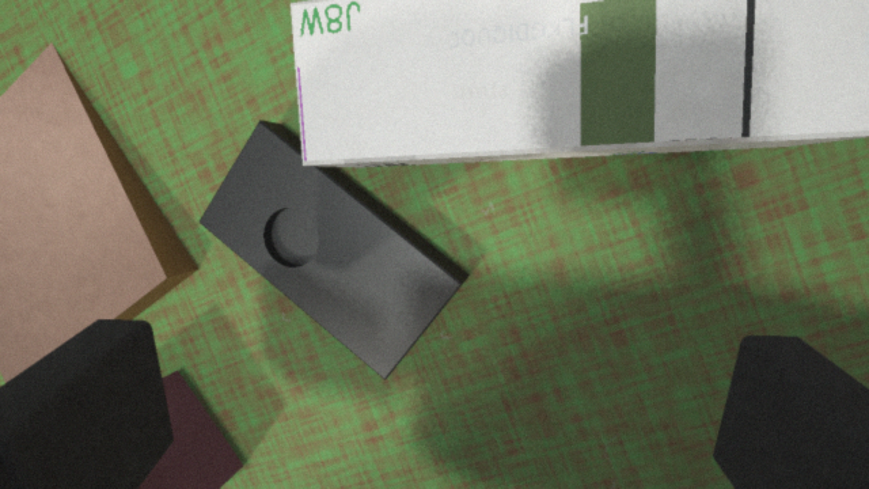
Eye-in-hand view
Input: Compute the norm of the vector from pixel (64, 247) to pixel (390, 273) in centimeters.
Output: Approximately 9.9 centimeters
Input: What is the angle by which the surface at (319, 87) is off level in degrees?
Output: Approximately 0°
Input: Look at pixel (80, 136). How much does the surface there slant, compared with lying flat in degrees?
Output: Approximately 9°
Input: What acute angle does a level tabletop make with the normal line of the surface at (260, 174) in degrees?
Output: Approximately 90°
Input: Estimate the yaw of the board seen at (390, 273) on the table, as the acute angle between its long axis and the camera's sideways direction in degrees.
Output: Approximately 37°
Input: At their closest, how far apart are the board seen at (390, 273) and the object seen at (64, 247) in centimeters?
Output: Approximately 1.6 centimeters
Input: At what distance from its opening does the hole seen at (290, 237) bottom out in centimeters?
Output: Approximately 0.4 centimeters
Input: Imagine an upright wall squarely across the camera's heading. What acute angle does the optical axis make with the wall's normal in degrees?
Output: Approximately 75°
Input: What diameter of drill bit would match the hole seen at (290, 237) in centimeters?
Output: Approximately 1.5 centimeters
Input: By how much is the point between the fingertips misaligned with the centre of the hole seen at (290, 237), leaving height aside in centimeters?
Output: Approximately 5.0 centimeters
